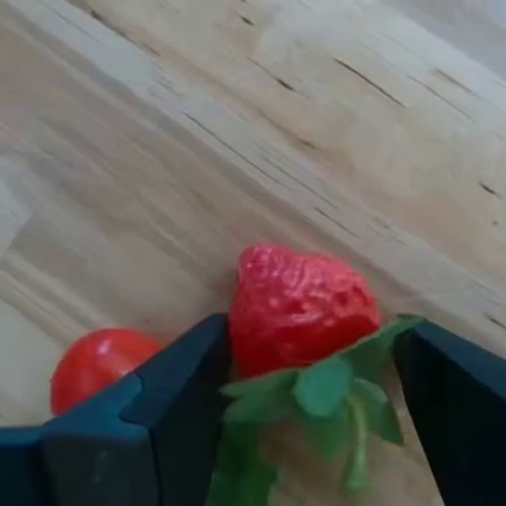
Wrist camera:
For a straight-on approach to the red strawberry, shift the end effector 0.5 centimeters left and 1.1 centimeters up.
